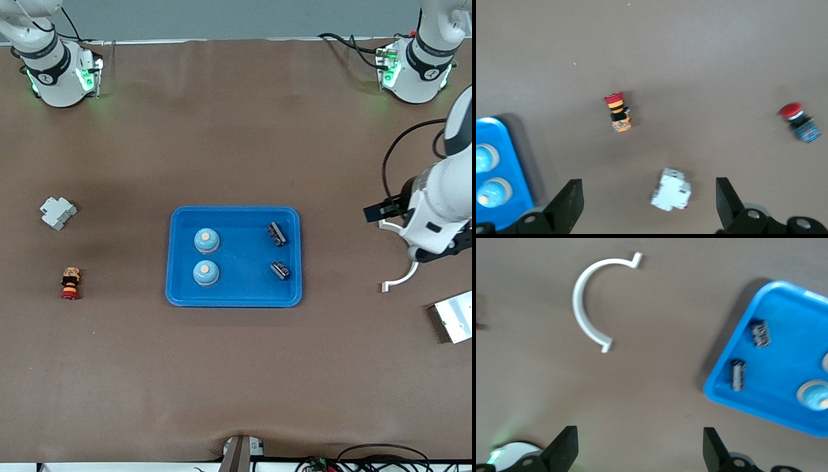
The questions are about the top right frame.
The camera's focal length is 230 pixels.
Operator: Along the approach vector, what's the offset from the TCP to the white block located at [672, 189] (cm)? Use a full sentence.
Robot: The axial distance from the jaws to the white block located at [672, 189] is 28.9 cm.
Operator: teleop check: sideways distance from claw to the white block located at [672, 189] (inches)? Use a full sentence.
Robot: The sideways correction needed to align the end effector with the white block located at [672, 189] is 1.2 in right.
